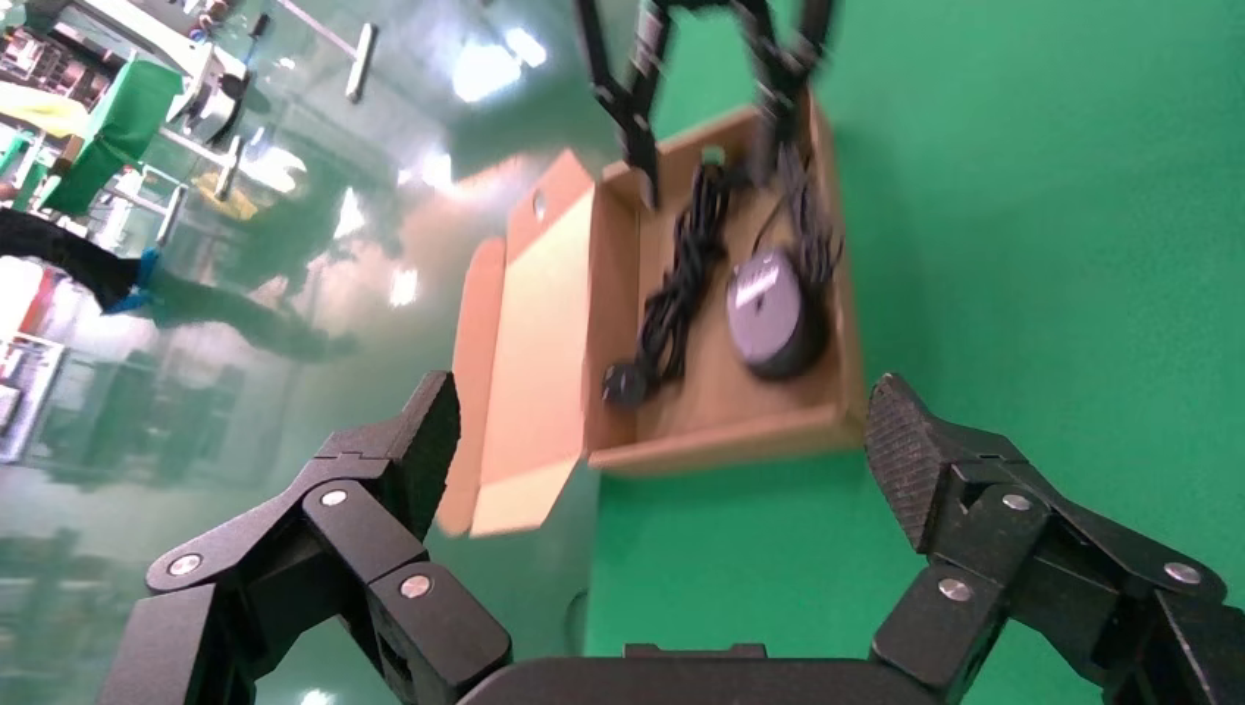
Question: would the mouse be more than 100 millimetres across
A. No B. Yes
Answer: A

Question: wondering how long the mouse is
A. 79 millimetres B. 25 millimetres C. 45 millimetres D. 140 millimetres
Answer: A

Question: Tell me the distance from the viewpoint to the mouse.
A. 557 millimetres B. 392 millimetres C. 1128 millimetres D. 793 millimetres
Answer: B

